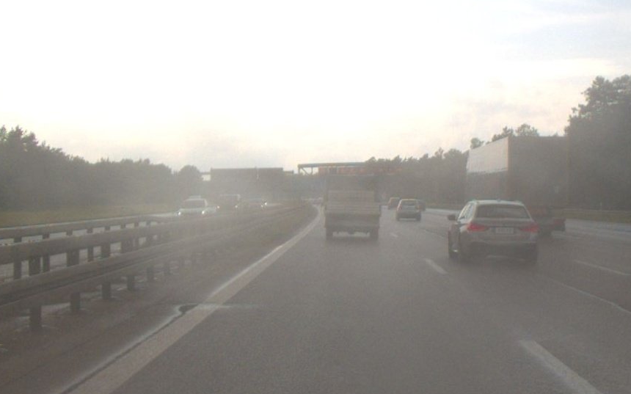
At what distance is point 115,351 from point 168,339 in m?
0.89

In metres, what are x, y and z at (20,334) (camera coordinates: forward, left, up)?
(13.55, 3.31, -1.48)

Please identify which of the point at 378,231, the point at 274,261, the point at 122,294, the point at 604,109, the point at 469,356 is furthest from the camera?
the point at 604,109

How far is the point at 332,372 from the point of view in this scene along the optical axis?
1039cm

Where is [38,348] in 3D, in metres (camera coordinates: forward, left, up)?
(12.07, 2.77, -1.46)

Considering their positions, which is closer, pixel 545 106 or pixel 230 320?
pixel 230 320

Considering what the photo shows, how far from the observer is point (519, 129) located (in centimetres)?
4796

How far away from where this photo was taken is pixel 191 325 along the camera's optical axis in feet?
46.8

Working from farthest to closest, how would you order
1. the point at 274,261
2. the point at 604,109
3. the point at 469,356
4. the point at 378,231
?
1. the point at 604,109
2. the point at 378,231
3. the point at 274,261
4. the point at 469,356

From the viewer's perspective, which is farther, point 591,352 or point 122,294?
point 122,294

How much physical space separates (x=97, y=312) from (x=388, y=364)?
6005 millimetres

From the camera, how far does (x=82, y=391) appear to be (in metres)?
9.48

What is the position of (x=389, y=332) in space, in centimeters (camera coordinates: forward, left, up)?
(1361, -86, -149)

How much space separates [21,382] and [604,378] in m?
4.99

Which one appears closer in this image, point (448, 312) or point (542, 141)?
point (448, 312)

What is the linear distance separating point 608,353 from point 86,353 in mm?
5233

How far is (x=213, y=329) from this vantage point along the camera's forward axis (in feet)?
46.1

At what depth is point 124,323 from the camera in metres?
14.2

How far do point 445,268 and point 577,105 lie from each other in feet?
77.3

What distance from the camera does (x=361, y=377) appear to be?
10139 millimetres

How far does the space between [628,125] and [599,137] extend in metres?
1.22

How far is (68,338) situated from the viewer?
13.1m

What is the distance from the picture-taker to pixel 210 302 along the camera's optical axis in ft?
56.9
